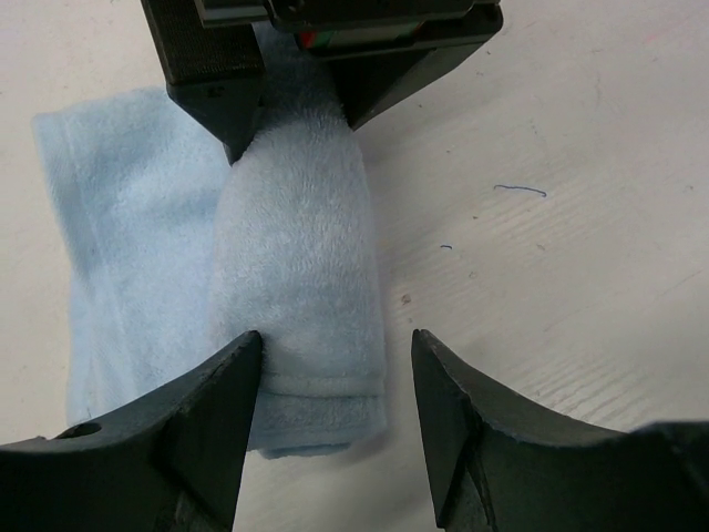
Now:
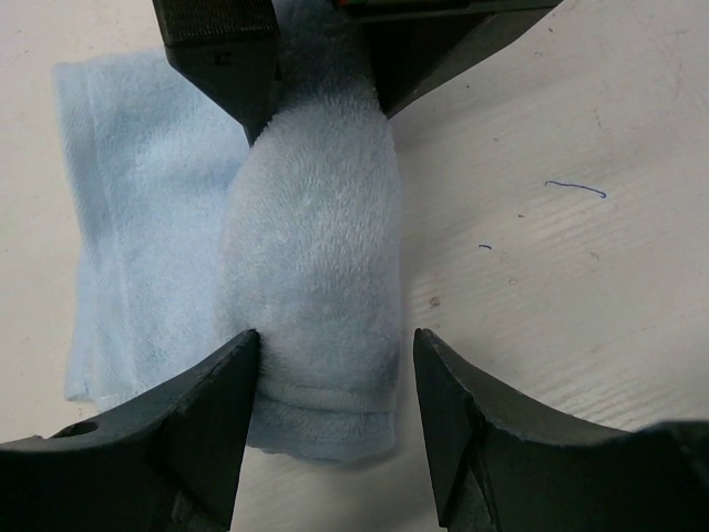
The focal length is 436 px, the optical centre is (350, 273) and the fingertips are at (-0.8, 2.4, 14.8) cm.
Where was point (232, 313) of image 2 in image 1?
[228, 318]
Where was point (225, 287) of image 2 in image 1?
[223, 293]
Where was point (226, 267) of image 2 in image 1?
[224, 273]
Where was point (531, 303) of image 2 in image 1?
[489, 293]
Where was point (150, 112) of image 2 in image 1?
[127, 151]
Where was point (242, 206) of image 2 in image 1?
[239, 213]
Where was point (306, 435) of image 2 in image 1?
[305, 423]
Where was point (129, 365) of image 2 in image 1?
[129, 386]
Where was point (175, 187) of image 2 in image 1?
[157, 219]
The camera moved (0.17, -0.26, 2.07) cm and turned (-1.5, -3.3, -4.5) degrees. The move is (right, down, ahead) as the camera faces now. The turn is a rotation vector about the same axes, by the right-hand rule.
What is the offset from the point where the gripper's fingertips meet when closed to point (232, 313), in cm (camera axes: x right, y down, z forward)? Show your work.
Match in image 1: (228, 318)
Lens distortion: small
Corrected for the turn = (228, 318) rotated by (1.5, 3.3, 4.5) degrees = (252, 297)
Shift in x = 252 - 232 = 20 px
Pixels from centre = 252 - 350 = -98 px
Depth = (focal length * move right - pixels from centre * move ahead) / shift = (436 * 0.17 - (-98) * 2.07) / 20 = (74.12 - (-202.86)) / 20 = 276.98 / 20 = 13.8 cm
Right of the camera = (x - centre x) * depth / focal length = (232 - 350) * 13.8 / 436 = -3.7 cm
Down from the camera = (y - centre y) * depth / focal length = (313 - 273) * 13.8 / 436 = 1.3 cm
Offset = (right, down, depth) - fingertips = (-3.7, 1.3, 13.8) - (-0.8, 2.4, 14.8) = (-2.9, -1.1, -1.0) cm
Between the fingers? maybe
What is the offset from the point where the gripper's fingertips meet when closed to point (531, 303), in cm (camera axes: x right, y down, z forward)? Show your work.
Match in image 1: (489, 293)
Lens distortion: small
Corrected for the turn = (489, 293) rotated by (1.5, 3.3, 4.5) degrees = (515, 294)
Shift in x = 515 - 531 = -16 px
Pixels from centre = 515 - 350 = 165 px
Depth = (focal length * move right - pixels from centre * move ahead) / shift = (436 * 0.17 - 165 * 2.07) / (-16) = (74.12 - 341.55) / (-16) = -267.43 / (-16) = 16.7 cm
Right of the camera = (x - centre x) * depth / focal length = (531 - 350) * 16.7 / 436 = 6.9 cm
Down from the camera = (y - centre y) * depth / focal length = (303 - 273) * 16.7 / 436 = 1.1 cm
Offset = (right, down, depth) - fingertips = (6.9, 1.1, 16.7) - (-0.8, 2.4, 14.8) = (7.7, -1.3, 1.9) cm
Between the fingers? no
